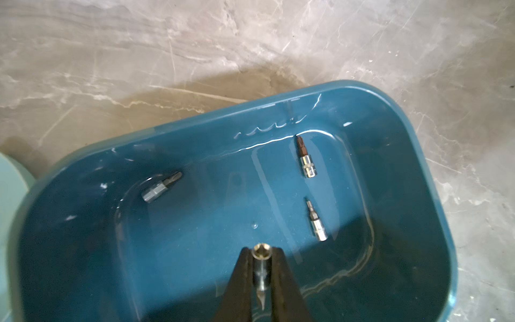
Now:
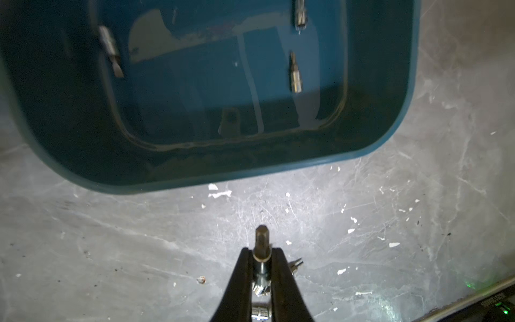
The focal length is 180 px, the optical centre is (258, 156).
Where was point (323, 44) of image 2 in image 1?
[335, 184]
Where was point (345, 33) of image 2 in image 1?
[353, 170]
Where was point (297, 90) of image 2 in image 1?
[321, 238]
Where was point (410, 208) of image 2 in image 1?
out of view
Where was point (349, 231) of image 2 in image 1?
out of view
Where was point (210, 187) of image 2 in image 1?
out of view
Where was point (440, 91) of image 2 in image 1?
[462, 190]
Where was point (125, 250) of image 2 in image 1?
out of view
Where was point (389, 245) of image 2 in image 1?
out of view
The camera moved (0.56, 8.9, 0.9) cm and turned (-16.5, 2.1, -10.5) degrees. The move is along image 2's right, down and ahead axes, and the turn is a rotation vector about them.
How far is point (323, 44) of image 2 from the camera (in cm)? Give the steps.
In image 1: (335, 184)
Lens distortion: small, but non-square pixels can throw off triangulation
Estimated depth ≈ 17.5 cm
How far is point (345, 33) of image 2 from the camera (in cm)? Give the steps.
In image 1: (353, 170)
Lens distortion: small, but non-square pixels can throw off triangulation
Estimated depth ≈ 17.5 cm
